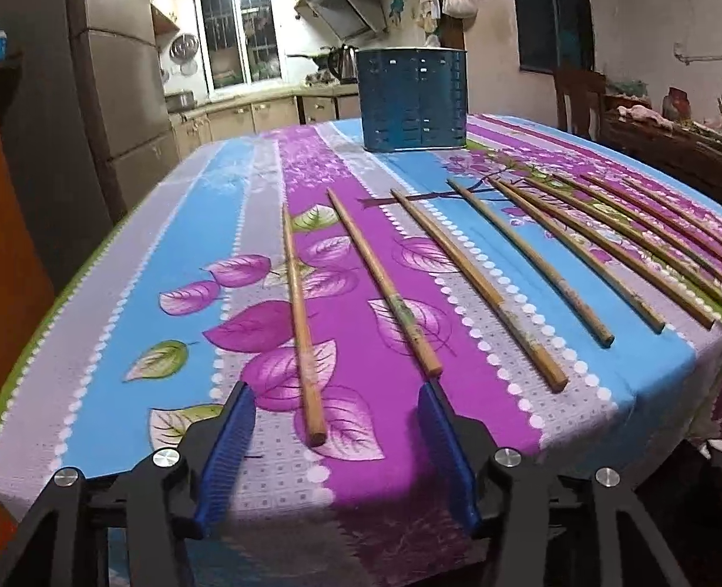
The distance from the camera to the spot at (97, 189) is 27.2 in.
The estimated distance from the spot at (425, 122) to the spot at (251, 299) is 14.4 in.
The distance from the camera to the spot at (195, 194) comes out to 15.1 in.
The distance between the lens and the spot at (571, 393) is 5.0 in.
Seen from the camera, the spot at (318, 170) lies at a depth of 16.0 in.
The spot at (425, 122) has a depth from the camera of 17.3 in.
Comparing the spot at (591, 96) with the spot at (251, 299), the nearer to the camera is the spot at (251, 299).
